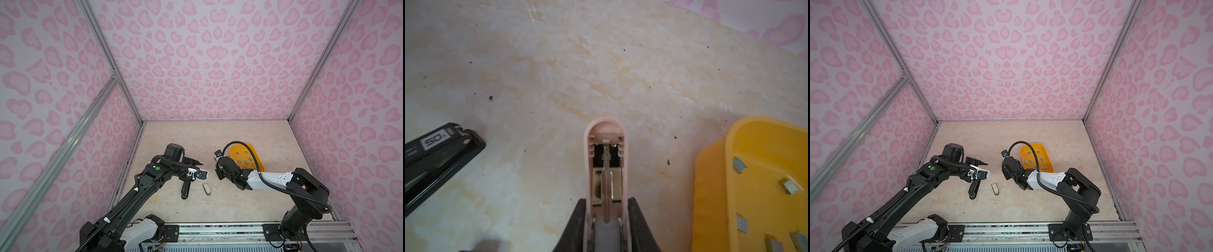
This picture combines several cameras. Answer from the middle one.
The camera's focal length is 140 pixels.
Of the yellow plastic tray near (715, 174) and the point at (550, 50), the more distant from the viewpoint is the point at (550, 50).
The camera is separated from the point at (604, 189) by 3.0 in.
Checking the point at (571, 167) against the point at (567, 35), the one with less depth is the point at (571, 167).
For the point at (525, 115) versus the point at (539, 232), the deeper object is the point at (525, 115).
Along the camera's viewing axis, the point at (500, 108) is 7.8 in out.
